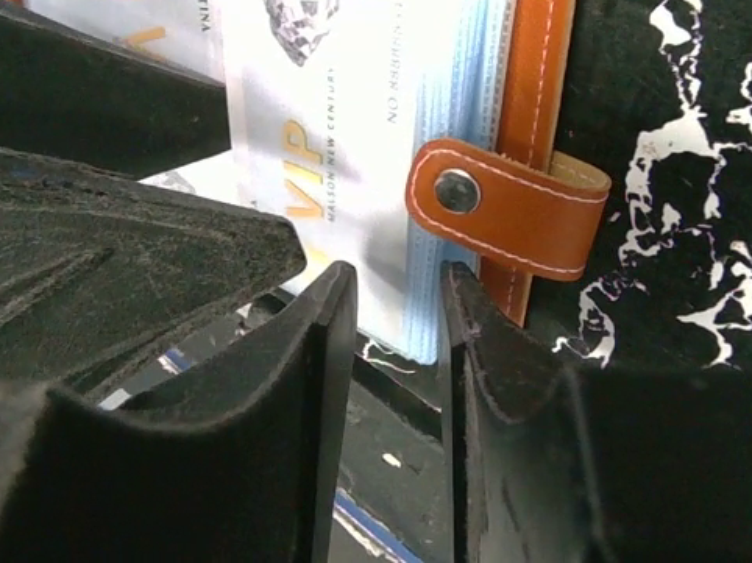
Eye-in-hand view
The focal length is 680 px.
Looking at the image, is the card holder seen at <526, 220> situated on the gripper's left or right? right
